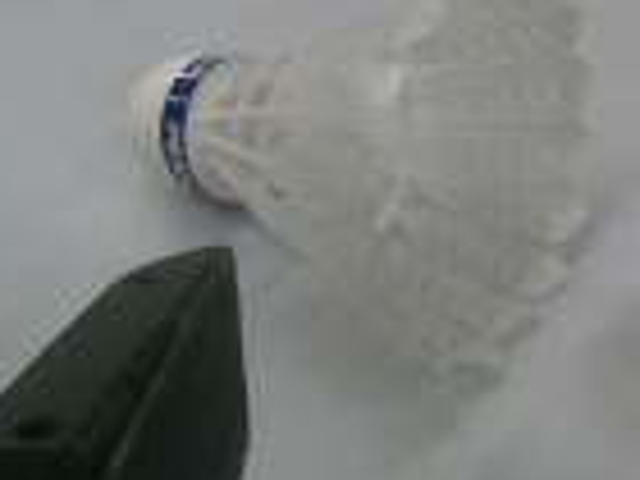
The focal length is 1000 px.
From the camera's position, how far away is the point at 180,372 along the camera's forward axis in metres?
0.082

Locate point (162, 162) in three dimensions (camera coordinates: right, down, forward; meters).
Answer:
(-0.028, -0.014, 0.191)

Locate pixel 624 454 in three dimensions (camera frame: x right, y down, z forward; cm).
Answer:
(4.6, 3.3, 14.6)

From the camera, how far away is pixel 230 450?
9.5 centimetres

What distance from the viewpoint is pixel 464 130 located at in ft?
0.512

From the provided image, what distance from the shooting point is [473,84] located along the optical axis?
154 millimetres

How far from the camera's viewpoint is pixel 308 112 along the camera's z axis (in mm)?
156

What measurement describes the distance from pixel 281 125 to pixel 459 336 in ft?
0.149

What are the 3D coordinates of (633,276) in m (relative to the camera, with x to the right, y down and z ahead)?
(0.057, 0.007, 0.174)

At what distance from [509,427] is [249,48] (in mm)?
117

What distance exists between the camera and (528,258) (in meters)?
0.171

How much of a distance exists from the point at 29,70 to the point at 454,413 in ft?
0.423

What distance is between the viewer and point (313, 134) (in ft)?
0.510

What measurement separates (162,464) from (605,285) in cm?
11.4

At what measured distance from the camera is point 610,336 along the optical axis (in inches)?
6.45

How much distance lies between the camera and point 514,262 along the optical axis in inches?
6.67

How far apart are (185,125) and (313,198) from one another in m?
0.033
